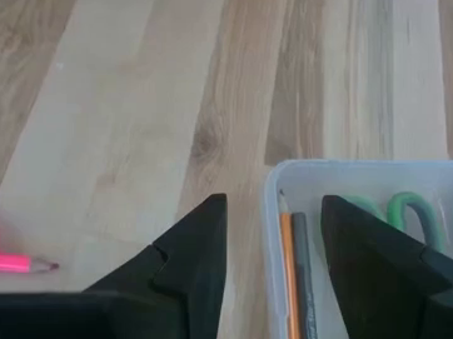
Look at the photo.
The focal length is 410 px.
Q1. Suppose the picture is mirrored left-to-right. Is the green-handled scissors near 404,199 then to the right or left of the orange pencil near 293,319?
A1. left

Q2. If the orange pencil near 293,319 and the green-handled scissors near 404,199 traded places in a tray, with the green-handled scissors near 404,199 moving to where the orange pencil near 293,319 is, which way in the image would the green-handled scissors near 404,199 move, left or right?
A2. left

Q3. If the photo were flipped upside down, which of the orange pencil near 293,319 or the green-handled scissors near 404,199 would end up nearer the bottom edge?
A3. the green-handled scissors

